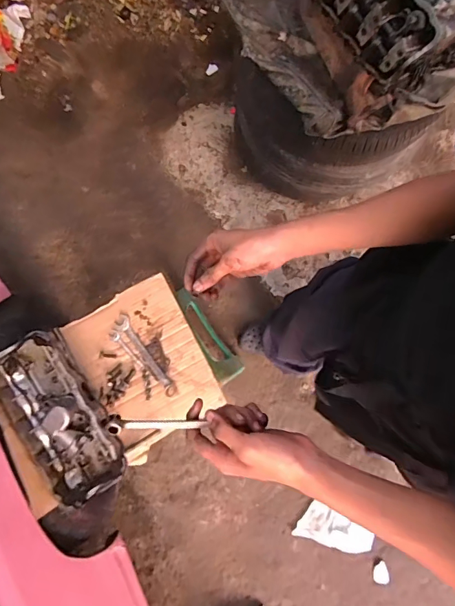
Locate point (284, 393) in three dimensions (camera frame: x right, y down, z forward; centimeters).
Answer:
(17.8, 25.7, 136.6)

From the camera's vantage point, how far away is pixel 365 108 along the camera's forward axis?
2.682 ft

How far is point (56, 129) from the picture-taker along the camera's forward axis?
1334mm

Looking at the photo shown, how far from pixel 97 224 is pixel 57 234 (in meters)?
0.136

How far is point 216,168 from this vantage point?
4.543 ft

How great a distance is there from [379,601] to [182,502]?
0.619 m

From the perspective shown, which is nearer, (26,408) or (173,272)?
(26,408)

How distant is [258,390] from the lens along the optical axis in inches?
53.79

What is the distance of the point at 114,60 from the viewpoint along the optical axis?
132.0 cm

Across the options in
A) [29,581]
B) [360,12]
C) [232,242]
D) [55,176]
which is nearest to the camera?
[232,242]

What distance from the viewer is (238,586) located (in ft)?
4.430

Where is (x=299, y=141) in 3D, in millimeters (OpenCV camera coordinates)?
(180, -413, 960)

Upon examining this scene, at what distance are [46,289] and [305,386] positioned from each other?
2.922 ft

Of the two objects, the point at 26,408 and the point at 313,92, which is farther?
the point at 26,408

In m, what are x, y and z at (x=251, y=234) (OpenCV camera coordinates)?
(0.030, -0.091, 0.496)

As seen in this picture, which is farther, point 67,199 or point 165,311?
point 67,199

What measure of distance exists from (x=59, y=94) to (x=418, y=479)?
4.886 feet

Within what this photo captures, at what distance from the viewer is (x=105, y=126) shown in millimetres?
1340

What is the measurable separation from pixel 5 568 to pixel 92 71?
1367mm

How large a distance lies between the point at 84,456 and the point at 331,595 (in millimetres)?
903

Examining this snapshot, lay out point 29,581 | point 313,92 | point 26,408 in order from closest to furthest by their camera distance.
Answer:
1. point 29,581
2. point 313,92
3. point 26,408

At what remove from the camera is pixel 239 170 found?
4.547 feet

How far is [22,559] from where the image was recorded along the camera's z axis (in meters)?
0.711
